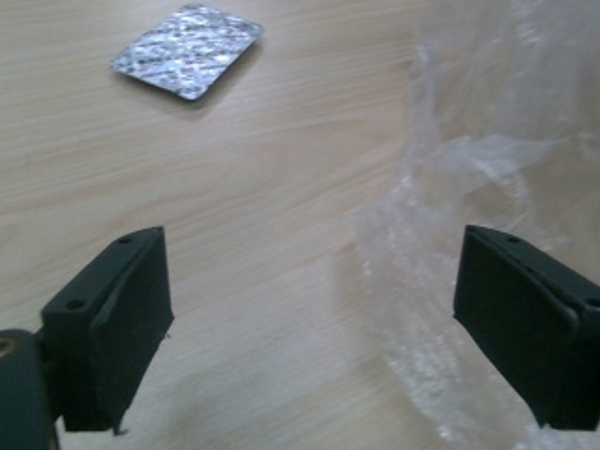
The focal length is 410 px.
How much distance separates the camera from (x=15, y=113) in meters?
0.193

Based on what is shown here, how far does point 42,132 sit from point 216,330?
13.3 centimetres

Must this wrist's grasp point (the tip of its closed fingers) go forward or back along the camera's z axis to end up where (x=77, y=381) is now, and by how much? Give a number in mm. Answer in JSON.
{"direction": "back", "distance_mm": 51}

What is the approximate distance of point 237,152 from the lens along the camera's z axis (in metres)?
0.200

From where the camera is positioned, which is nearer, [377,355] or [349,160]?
[377,355]

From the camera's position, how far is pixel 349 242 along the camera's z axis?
0.587 feet

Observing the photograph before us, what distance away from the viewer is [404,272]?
17.3cm

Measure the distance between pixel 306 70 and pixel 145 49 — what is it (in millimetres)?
94

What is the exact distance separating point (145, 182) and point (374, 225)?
0.105m

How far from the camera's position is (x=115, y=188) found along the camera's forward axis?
6.95 inches

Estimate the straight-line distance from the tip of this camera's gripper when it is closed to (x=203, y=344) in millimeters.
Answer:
59

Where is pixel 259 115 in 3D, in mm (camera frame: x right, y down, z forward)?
(-22, -59, 218)

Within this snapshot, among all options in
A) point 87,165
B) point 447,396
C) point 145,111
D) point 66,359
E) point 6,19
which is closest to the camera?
point 66,359

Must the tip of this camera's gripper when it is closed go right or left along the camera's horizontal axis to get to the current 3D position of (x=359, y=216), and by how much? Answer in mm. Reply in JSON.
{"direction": "right", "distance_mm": 24}

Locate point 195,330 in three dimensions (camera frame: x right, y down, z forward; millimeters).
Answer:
(-38, 39, 146)

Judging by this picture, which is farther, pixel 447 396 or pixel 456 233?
pixel 456 233

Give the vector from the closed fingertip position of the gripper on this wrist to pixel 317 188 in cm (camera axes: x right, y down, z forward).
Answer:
(0.6, -2.5, 8.0)

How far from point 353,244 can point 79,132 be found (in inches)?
5.60

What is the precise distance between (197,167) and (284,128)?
0.172 feet

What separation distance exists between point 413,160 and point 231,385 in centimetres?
14.2

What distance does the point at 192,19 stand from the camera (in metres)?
0.250

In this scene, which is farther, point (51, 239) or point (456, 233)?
point (456, 233)

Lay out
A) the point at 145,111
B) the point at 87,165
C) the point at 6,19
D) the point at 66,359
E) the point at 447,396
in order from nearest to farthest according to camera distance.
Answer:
the point at 66,359
the point at 447,396
the point at 87,165
the point at 145,111
the point at 6,19

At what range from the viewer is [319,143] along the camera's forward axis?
0.212m

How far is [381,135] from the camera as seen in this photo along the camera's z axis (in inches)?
8.78

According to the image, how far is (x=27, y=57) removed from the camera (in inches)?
8.59

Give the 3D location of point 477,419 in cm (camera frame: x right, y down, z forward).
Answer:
(6.1, 6.7, 14.3)
